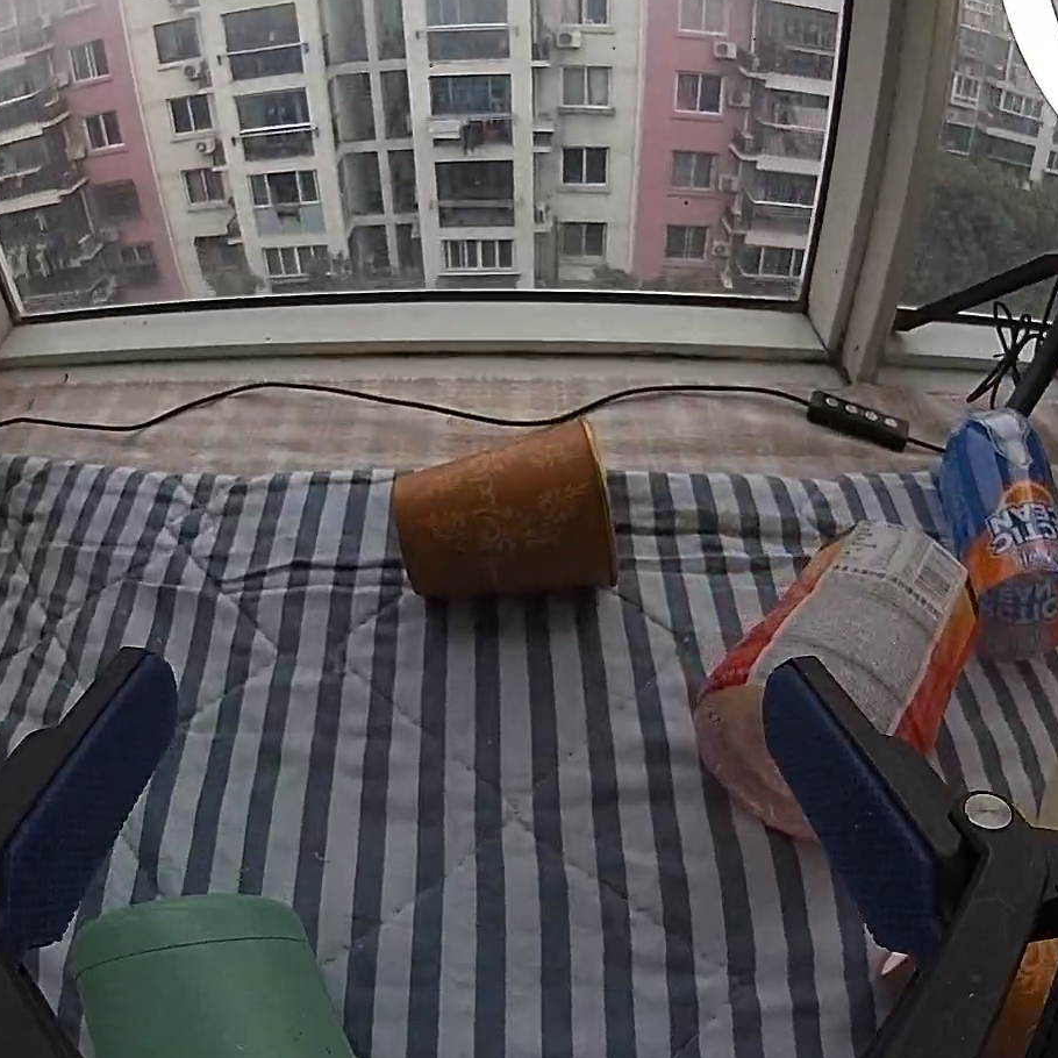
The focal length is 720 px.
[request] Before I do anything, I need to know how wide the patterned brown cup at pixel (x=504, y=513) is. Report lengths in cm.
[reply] 8.4 centimeters.
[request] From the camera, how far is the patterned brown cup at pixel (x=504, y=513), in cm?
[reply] 27.6 centimeters.
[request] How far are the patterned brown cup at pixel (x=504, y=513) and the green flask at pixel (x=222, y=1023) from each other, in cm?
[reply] 20.5 centimeters.
